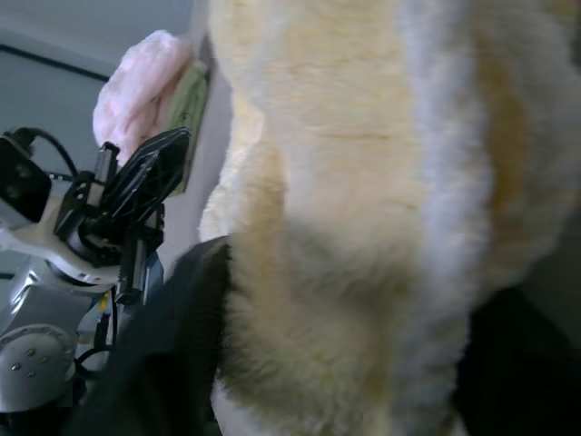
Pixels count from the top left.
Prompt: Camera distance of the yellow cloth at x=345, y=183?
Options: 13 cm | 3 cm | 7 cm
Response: 7 cm

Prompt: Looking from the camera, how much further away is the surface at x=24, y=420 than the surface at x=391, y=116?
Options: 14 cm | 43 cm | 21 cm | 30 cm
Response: 21 cm

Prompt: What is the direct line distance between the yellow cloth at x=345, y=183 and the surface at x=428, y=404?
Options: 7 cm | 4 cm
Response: 4 cm

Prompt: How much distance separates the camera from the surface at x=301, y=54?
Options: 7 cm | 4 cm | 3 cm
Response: 7 cm

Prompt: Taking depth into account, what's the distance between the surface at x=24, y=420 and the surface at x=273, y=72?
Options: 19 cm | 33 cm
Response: 33 cm

